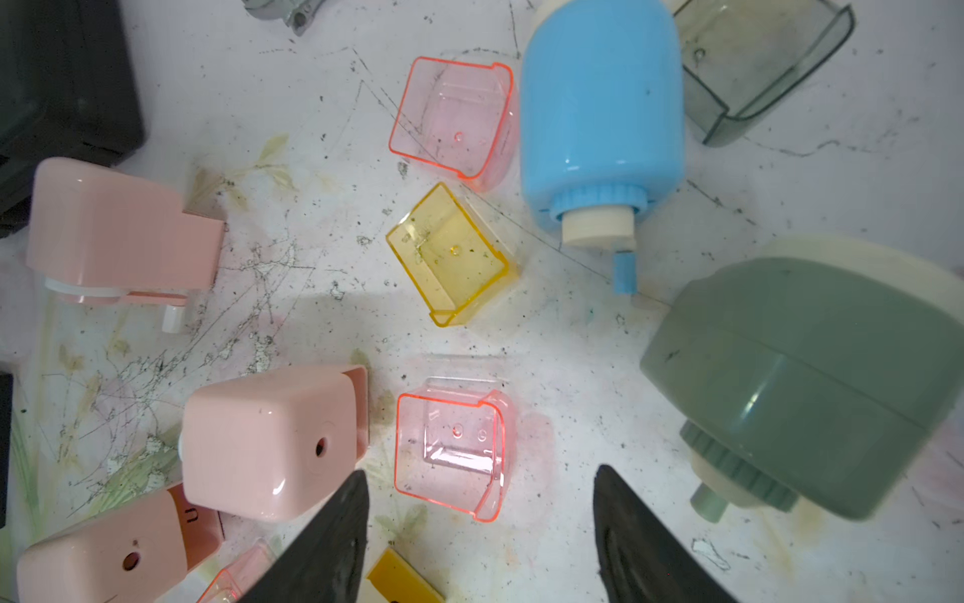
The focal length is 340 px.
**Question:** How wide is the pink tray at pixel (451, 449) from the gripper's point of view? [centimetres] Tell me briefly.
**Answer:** The pink tray at pixel (451, 449) has a width of 7.3 centimetres.

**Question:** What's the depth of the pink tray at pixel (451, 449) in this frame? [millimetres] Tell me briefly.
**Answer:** From the viewpoint of this photo, the pink tray at pixel (451, 449) is 206 millimetres away.

